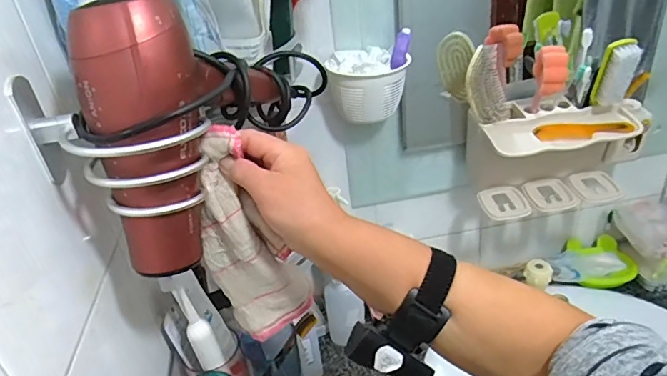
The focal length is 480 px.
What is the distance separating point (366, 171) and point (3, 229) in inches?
22.64

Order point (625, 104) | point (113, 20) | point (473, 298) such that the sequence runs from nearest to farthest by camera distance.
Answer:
point (113, 20) → point (473, 298) → point (625, 104)

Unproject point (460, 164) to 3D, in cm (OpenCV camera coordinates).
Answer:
(21.9, -4.0, 83.0)

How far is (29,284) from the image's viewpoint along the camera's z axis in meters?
0.317

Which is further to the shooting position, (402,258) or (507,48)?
(507,48)

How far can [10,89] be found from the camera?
33.2 cm

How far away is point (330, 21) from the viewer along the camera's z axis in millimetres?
691

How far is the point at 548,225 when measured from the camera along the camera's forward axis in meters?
0.929

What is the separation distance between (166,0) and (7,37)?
11.8 cm

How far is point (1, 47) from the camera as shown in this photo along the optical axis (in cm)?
33.3

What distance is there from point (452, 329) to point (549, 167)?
0.530 m

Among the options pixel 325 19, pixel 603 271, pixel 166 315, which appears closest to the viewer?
pixel 166 315

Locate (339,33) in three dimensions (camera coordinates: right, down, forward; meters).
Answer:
(0.009, -0.225, 0.700)

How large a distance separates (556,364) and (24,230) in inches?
14.46

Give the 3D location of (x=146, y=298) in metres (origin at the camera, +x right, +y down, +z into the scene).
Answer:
(-0.208, 0.123, 0.536)

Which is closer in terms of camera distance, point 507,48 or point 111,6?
point 111,6

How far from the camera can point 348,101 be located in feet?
2.252

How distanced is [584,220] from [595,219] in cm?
2.0

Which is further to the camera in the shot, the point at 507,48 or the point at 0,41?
the point at 507,48

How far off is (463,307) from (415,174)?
18.93 inches

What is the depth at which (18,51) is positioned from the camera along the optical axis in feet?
1.171

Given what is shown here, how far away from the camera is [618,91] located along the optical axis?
67.6 cm

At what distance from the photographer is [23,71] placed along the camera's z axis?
355 millimetres
